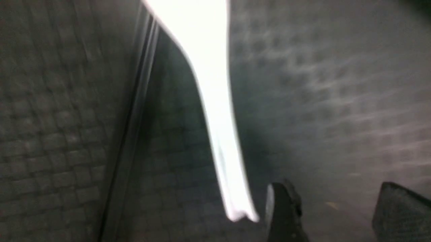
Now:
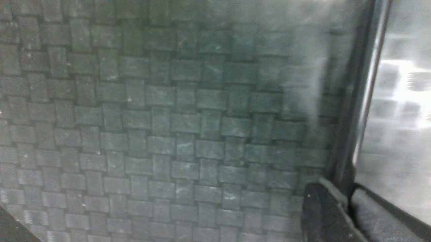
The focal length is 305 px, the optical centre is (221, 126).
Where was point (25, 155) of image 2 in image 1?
out of view
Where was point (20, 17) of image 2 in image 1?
out of view
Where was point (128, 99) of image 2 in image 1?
out of view
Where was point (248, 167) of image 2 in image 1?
[77, 111]
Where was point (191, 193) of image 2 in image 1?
[38, 147]
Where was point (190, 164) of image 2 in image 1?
[29, 122]
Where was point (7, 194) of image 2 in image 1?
out of view
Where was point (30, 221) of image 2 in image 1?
out of view
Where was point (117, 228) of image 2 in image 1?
out of view
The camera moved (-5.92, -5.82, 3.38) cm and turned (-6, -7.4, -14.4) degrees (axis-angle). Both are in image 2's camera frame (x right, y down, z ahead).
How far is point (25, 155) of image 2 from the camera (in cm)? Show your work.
In image 1: out of view, so can't triangulate
Estimated depth: about 14.3 cm
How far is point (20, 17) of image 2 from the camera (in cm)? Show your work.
In image 1: out of view, so can't triangulate
Estimated depth: about 12.3 cm
